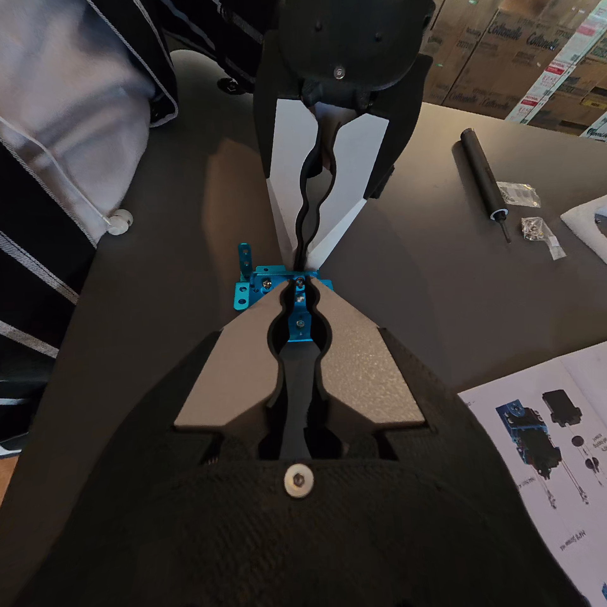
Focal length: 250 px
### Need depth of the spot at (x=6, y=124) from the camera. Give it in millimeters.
114 mm

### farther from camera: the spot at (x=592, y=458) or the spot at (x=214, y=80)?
the spot at (x=214, y=80)

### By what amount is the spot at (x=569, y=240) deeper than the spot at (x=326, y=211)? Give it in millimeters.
147 mm

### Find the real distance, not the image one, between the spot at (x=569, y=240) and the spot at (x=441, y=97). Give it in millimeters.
2753 mm

